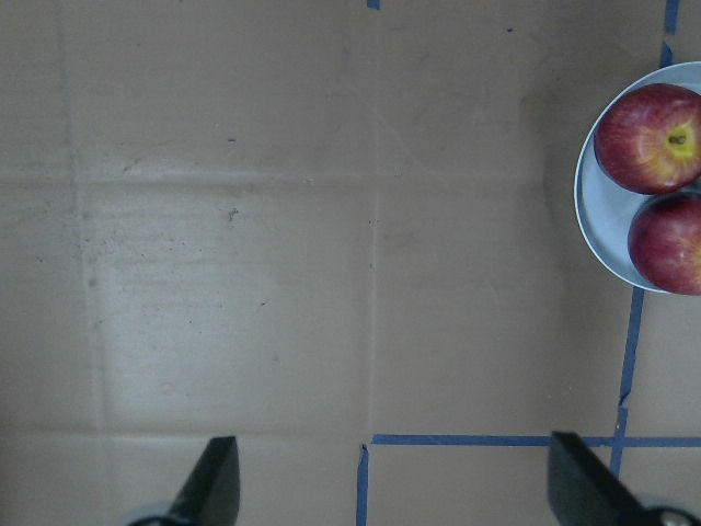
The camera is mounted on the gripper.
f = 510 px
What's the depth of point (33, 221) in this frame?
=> Roughly 42.8 cm
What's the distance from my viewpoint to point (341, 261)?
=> Roughly 43.6 cm
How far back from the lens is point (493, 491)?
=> Roughly 48.0 cm
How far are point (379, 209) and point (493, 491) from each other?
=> Roughly 28.9 cm
